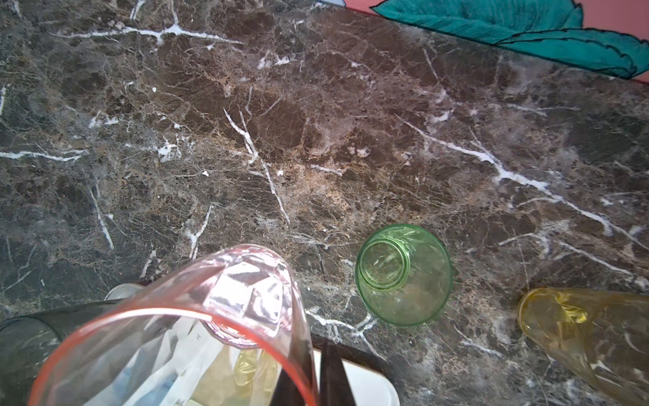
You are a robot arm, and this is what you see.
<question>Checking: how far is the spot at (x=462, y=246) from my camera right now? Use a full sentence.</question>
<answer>The spot at (x=462, y=246) is at a depth of 315 millimeters.</answer>
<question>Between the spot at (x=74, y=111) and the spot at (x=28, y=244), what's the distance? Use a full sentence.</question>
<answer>Going straight from the spot at (x=74, y=111) to the spot at (x=28, y=244) covers 184 millimeters.</answer>
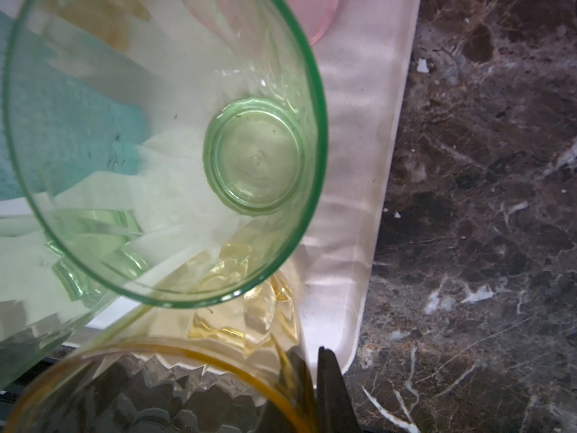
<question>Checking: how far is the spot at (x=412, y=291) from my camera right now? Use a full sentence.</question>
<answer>The spot at (x=412, y=291) is at a depth of 153 millimeters.</answer>
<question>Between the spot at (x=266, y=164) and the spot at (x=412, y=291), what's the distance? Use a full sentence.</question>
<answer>Going straight from the spot at (x=266, y=164) to the spot at (x=412, y=291) covers 121 millimeters.</answer>
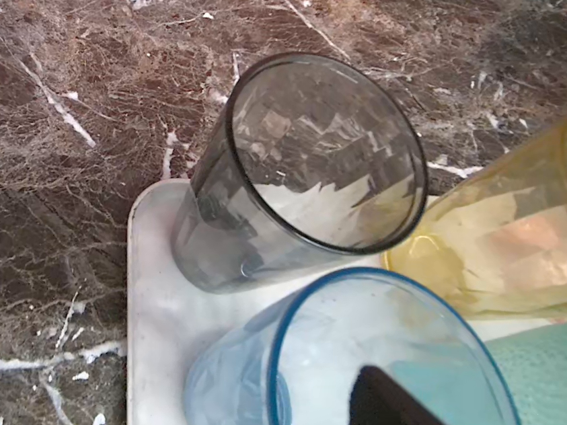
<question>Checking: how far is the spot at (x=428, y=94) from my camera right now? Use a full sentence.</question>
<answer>The spot at (x=428, y=94) is at a depth of 448 millimeters.</answer>
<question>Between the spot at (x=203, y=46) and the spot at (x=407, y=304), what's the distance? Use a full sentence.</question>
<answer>Going straight from the spot at (x=203, y=46) to the spot at (x=407, y=304) covers 253 millimeters.</answer>
